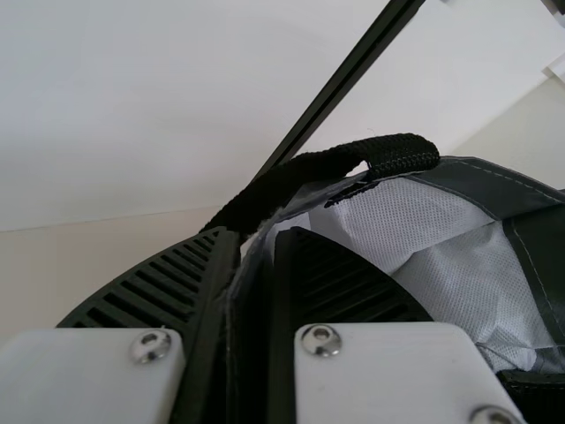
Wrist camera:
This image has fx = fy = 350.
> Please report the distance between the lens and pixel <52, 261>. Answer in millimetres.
341
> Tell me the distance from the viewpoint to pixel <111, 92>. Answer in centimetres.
25.1
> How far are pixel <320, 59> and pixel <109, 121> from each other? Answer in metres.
0.194
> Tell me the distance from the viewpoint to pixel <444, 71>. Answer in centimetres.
45.0
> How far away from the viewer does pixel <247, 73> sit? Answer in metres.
0.298
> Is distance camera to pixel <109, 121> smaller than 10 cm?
no
